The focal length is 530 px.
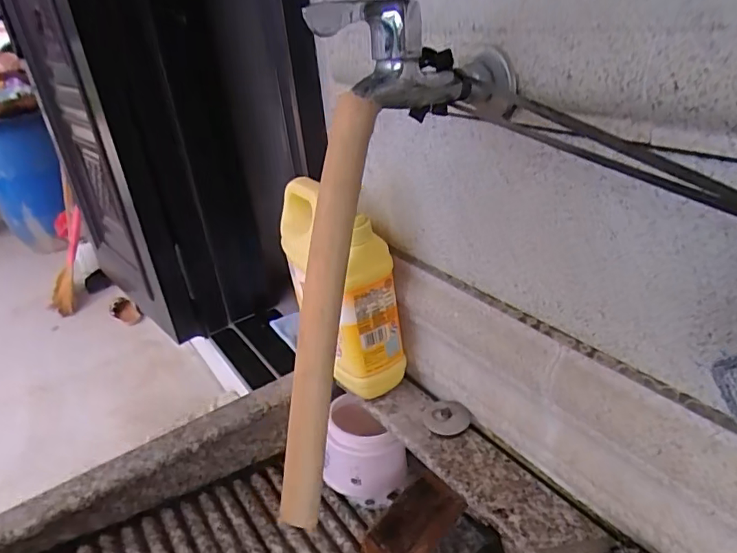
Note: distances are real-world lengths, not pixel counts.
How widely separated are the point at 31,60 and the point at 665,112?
6.248ft

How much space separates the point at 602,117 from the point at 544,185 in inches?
2.91

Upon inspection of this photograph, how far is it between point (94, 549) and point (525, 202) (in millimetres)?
513

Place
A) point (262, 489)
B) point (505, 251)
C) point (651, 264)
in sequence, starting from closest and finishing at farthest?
point (651, 264) → point (505, 251) → point (262, 489)

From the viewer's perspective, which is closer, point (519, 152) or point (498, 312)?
point (519, 152)

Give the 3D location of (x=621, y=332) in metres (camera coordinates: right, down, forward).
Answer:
(0.171, 0.038, 0.358)

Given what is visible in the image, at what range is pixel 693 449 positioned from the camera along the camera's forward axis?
12.76 inches

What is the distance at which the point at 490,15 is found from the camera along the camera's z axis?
34.1 centimetres

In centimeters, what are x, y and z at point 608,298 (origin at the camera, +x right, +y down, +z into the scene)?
(16.2, 1.5, 35.7)

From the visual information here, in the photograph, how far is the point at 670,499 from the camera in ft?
1.179

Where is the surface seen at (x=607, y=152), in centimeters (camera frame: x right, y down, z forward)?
(11.7, -6.1, 25.9)

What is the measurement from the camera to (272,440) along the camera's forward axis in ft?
2.036

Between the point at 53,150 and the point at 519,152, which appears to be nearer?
the point at 519,152

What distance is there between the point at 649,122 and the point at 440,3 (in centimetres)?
17.9

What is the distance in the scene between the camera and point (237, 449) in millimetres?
594

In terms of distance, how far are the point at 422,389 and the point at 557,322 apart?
0.769 feet

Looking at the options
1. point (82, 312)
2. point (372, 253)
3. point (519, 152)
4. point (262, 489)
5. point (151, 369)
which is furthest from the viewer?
point (82, 312)

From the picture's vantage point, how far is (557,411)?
0.416 metres

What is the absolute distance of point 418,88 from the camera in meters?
0.309

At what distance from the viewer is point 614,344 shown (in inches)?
14.36

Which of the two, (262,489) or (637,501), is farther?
(262,489)

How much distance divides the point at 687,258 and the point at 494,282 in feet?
0.528

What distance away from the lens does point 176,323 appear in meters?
1.607
